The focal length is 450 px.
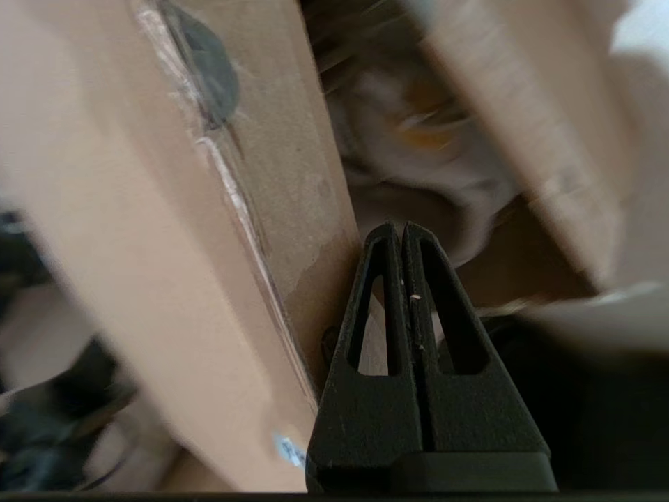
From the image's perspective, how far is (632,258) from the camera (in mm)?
346

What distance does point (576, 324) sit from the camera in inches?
16.35

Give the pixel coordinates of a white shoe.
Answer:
(417, 139)

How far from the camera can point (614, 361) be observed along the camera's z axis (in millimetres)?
417

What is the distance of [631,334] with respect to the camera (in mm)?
390

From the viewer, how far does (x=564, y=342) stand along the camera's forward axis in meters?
0.426

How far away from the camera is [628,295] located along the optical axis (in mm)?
368
